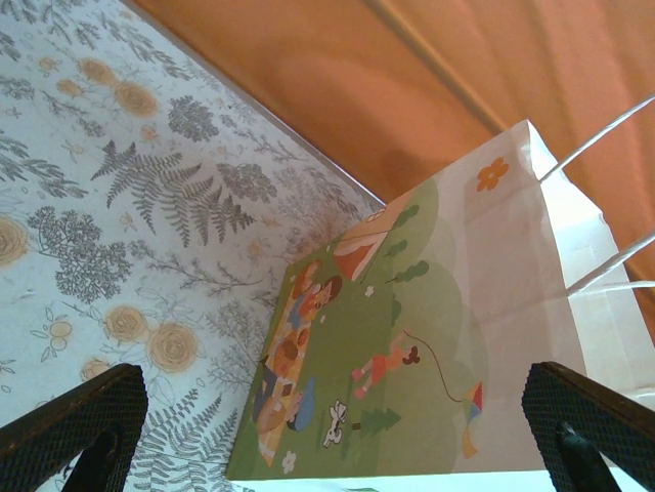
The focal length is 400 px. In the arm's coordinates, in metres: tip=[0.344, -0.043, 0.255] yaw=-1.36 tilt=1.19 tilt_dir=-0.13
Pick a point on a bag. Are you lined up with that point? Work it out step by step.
Bag: pixel (410, 327)
Spot straight below the gripper: (88, 466)
Error right in the image ≈ 0.117 m
Error up in the image ≈ 0.068 m
Image right, in the arm's axes = (cos(yaw), sin(yaw)) = (cos(-1.36), sin(-1.36)) = (0.209, -0.978)
Image up, in the arm's axes = (-sin(yaw), cos(yaw)) = (0.978, 0.209)
Move = error right · image right + error up · image up = 0.117 · (0.209, -0.978) + 0.068 · (0.978, 0.209) = (0.091, -0.100) m
Target = tip + move = (0.344, -0.043) + (0.091, -0.100) = (0.435, -0.143) m
Distance to move = √(0.091² + (-0.100)²) = 0.135 m
Lined up (within 0.02 m)? 0.135 ≥ 0.02, so no
